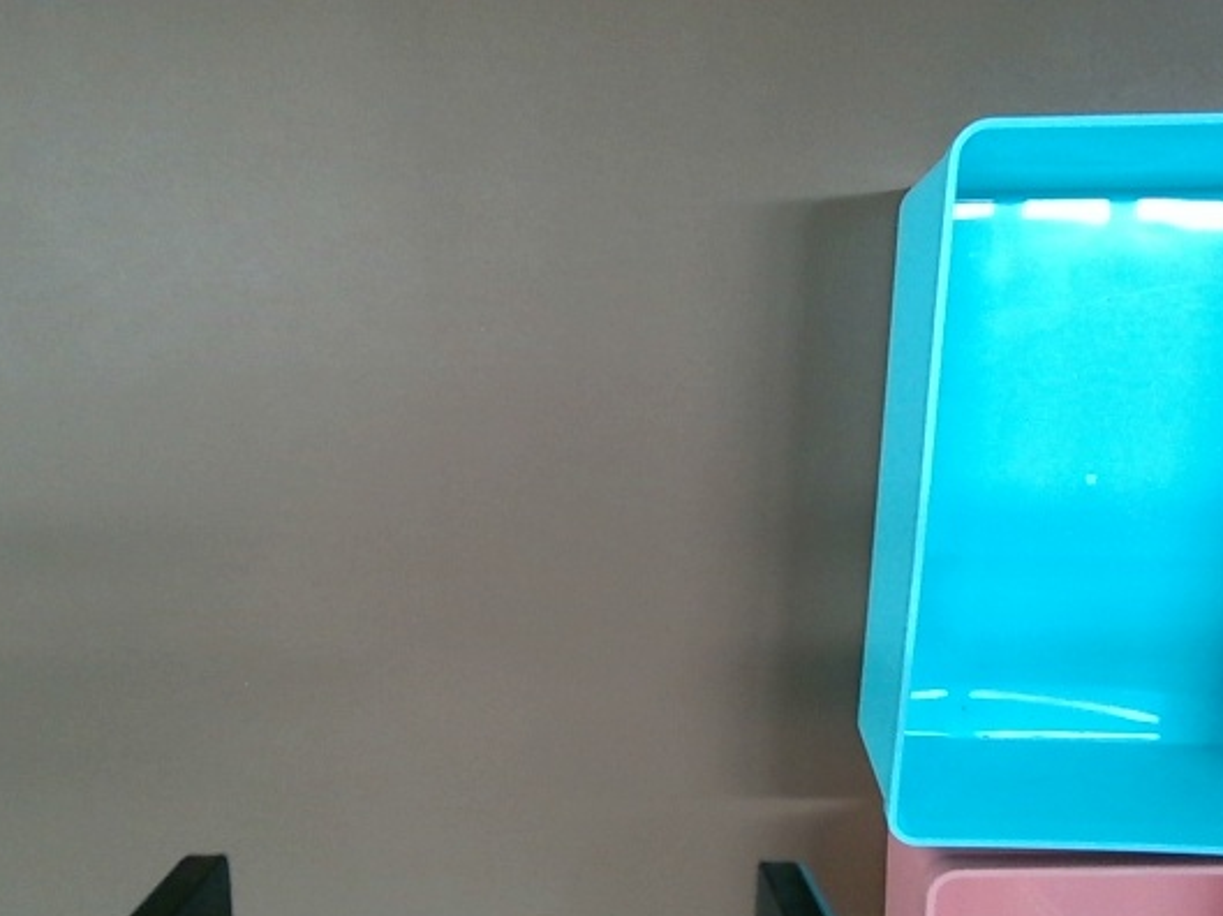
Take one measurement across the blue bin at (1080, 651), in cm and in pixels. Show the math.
Physical span ≈ 31.7 cm
Edge pixels: (1077, 119), (1077, 847)
Span in pixels = 847 - 119 = 728 px
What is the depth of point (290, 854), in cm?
55.9
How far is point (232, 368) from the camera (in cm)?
48.5
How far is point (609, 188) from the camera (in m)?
0.45
